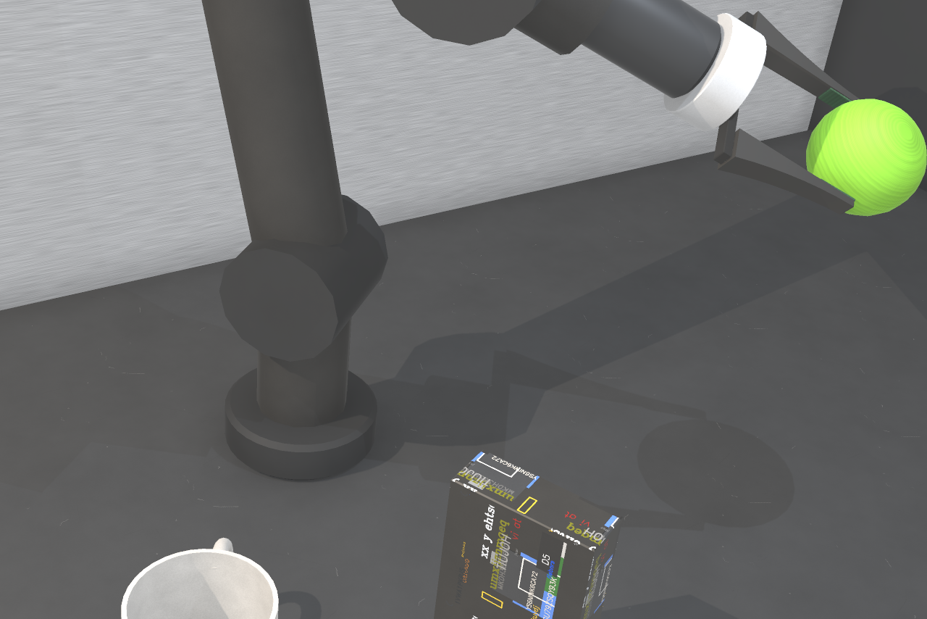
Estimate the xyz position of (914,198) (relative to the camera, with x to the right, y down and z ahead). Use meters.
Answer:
(0.550, -0.136, 1.491)

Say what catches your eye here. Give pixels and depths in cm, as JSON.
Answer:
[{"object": "mug", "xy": [202, 587], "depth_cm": 76.7}]

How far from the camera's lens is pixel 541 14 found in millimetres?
654

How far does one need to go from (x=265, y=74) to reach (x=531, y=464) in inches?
15.13

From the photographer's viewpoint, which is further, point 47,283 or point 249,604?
point 47,283

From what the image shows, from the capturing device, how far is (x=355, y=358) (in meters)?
1.091

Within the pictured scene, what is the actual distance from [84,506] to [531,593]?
36.8 cm

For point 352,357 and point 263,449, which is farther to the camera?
point 352,357

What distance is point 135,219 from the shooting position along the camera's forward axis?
1.134 meters

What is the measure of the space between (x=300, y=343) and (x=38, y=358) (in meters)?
0.295

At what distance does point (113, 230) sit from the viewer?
3.698ft

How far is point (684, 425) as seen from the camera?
1.055m

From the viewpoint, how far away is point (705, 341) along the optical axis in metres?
1.172

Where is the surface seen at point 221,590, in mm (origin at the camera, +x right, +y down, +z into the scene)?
(-152, 176, 769)

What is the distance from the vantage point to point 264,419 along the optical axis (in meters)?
0.949

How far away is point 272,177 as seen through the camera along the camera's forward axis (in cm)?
83.7

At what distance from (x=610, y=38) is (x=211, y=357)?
1.751ft

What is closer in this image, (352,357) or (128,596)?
(128,596)
